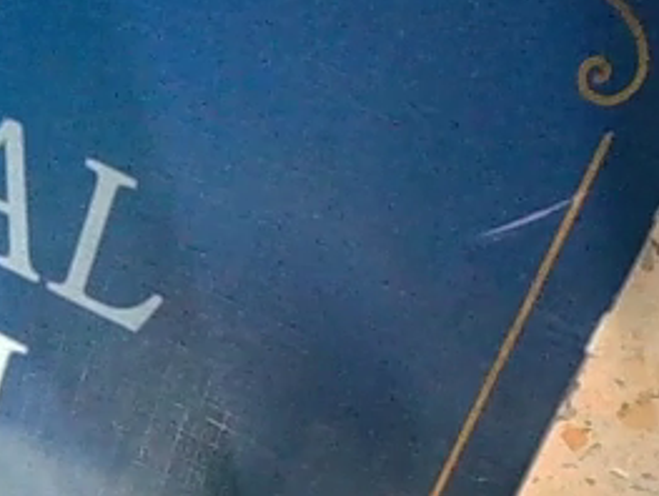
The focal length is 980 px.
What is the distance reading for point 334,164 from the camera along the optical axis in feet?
0.292

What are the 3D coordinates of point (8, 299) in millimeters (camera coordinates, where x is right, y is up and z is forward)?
(-29, -5, 93)

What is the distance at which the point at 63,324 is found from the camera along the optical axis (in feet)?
0.305

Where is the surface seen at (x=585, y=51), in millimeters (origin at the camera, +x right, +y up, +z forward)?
(23, 17, 87)

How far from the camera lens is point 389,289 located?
91 mm

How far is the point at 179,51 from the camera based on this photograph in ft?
0.290

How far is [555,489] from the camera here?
0.318 ft

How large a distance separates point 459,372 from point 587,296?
0.046 ft

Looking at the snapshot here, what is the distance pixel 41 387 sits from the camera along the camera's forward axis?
0.094 m

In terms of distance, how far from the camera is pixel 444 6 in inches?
3.41

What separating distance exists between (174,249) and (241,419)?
1.7cm

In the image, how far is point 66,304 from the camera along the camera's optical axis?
0.093m

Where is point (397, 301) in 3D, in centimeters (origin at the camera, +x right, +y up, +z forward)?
(0.6, -0.5, 9.1)

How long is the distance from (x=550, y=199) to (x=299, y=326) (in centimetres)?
2.6

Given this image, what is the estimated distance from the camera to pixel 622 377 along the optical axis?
0.093 meters
